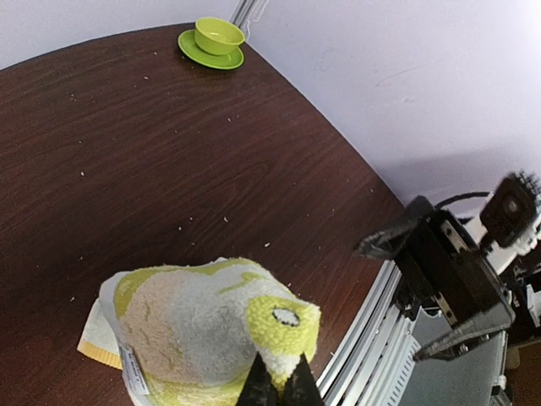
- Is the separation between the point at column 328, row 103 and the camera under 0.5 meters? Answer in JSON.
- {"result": false}
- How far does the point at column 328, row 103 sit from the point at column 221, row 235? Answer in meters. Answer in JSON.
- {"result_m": 0.491}
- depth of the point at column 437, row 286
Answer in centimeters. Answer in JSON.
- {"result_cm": 21.5}
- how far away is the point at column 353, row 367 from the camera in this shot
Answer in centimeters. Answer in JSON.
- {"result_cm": 37.3}
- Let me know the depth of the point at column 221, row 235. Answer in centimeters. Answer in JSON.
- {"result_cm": 37.3}
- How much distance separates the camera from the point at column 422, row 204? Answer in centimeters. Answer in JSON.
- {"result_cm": 21.2}
